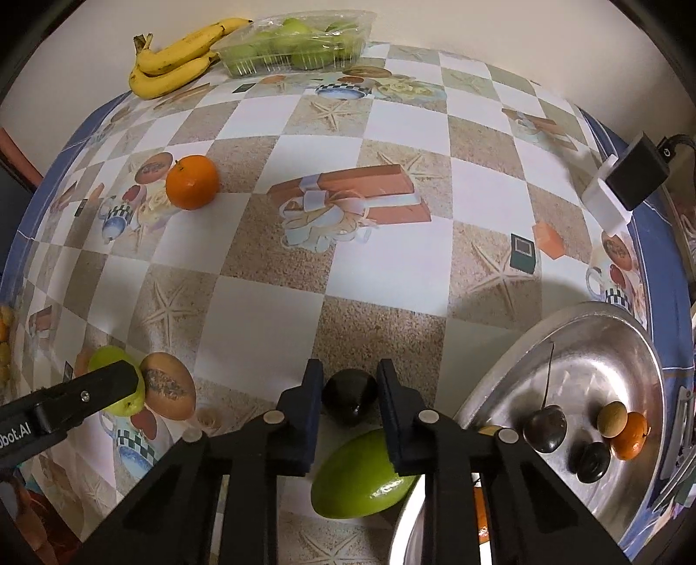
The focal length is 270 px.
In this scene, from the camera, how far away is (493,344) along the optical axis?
0.430 feet

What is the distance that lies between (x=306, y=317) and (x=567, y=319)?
139 millimetres

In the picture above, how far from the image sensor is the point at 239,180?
169 millimetres

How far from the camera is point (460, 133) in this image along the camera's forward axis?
0.176m

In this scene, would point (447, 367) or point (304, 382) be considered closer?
point (304, 382)

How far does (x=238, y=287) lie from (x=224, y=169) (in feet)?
0.340

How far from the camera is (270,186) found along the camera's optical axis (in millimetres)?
165

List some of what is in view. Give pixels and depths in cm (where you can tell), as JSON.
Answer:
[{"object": "silver tray", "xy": [579, 330]}, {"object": "dark cherry", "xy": [544, 428], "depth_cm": 9.9}, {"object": "larger green fruit", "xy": [361, 476], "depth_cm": 8.7}, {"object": "small dark fruit", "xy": [350, 398], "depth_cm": 10.7}, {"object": "small orange", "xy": [631, 437]}]

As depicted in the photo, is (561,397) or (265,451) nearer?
(265,451)

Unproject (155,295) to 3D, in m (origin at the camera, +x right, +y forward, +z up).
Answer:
(-0.130, 0.147, 0.002)

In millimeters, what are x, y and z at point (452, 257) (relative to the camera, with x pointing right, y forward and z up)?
(61, 145, 24)

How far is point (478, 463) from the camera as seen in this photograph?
0.063 metres

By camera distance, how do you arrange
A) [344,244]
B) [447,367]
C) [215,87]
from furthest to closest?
1. [215,87]
2. [344,244]
3. [447,367]

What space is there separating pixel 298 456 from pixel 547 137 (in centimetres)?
33.0

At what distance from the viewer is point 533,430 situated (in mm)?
102

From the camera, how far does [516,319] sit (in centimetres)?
13.4

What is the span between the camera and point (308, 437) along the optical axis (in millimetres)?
74

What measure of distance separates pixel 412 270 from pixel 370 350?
0.163 feet
